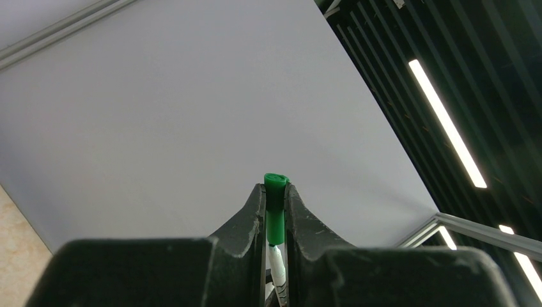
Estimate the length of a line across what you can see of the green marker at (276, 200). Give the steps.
Physical size ≈ 3.5 cm
Endpoints: (276, 174), (276, 244)
Apparent size = 244 − 174 = 70 px
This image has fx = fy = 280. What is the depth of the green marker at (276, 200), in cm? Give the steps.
Depth = focal length × physical size / apparent size = 280 × 3.5 / 70 = 14.0 cm
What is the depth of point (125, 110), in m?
0.73
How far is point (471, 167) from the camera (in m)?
2.25
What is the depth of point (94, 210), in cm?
72.2
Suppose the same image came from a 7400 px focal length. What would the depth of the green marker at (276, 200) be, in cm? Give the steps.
Depth = focal length × physical size / apparent size = 7400 × 3.5 / 70 = 370.0 cm
